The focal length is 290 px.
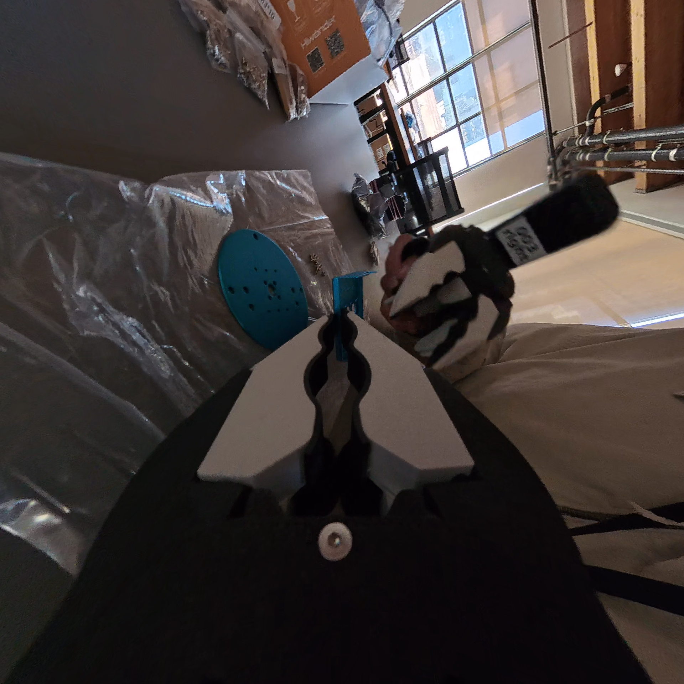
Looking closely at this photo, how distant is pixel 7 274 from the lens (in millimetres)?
79

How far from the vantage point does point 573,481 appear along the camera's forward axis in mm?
237

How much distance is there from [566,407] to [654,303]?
116.03 inches

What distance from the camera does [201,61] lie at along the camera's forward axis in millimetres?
183

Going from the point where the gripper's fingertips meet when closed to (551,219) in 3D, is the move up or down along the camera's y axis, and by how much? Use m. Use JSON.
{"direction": "up", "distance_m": 0.081}

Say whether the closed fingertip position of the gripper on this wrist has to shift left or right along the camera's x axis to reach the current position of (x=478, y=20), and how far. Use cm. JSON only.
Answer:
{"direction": "right", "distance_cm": 213.4}

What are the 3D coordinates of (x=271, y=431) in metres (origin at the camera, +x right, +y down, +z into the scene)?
(-0.018, 0.023, 0.074)

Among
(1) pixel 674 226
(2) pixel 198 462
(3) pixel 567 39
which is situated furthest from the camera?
(3) pixel 567 39

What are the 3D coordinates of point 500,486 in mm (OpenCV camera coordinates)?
(34, 31, 62)

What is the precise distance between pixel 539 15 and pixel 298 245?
688.2 cm

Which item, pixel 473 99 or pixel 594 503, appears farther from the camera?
pixel 473 99

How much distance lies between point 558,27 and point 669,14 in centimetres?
197.4

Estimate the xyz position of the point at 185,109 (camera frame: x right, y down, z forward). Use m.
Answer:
(-0.087, -0.129, 0.159)

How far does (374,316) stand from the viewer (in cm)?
36.7

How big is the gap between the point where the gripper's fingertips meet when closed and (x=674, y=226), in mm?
4169

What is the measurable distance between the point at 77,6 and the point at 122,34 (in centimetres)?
1.8

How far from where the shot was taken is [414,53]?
4851mm

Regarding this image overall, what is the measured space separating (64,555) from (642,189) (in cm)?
561.5

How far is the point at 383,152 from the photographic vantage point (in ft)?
16.28

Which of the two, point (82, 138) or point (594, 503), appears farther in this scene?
point (594, 503)

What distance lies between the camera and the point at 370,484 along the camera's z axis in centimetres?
20.6

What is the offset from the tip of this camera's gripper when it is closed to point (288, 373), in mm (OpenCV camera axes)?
(-17, 25, -59)

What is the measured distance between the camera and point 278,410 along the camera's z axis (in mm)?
80

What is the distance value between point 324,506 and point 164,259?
160 millimetres

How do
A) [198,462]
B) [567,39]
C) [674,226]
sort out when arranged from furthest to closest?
[567,39], [674,226], [198,462]

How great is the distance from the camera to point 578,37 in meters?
4.13

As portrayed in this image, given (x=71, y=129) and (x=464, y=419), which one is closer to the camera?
(x=464, y=419)
